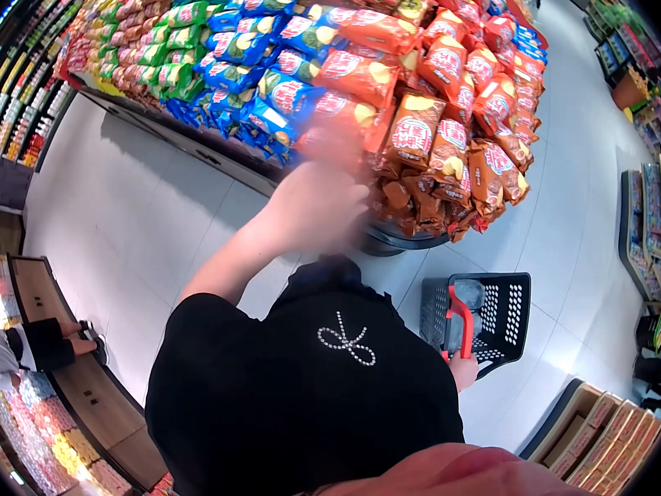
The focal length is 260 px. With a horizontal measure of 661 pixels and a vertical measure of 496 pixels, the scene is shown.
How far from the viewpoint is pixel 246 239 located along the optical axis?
0.851ft

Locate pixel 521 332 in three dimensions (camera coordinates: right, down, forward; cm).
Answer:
(83.3, 37.4, 83.2)

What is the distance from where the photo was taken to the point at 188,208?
1508 mm

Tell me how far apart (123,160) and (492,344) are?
3.01 metres

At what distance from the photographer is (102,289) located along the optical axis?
5.252 feet

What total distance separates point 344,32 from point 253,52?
0.13m

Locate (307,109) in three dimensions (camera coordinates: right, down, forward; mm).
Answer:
(-30, -185, 304)

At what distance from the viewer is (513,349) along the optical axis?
0.84 m

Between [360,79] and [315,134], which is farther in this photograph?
[315,134]

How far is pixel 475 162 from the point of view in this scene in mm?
294

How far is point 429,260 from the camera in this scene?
1.38 metres

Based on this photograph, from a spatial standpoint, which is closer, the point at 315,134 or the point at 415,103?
the point at 415,103

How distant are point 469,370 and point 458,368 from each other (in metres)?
0.03

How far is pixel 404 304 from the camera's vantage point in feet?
4.24

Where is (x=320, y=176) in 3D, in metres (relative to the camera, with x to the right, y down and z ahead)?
(-0.010, -0.071, 0.248)

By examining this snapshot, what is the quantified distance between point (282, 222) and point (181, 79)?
42.3 cm

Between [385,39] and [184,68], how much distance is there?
0.40 m

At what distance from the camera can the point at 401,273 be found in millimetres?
1359

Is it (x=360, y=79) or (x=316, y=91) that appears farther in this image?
(x=316, y=91)

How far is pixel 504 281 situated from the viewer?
0.98 metres

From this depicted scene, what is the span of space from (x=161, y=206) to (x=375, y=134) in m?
1.76
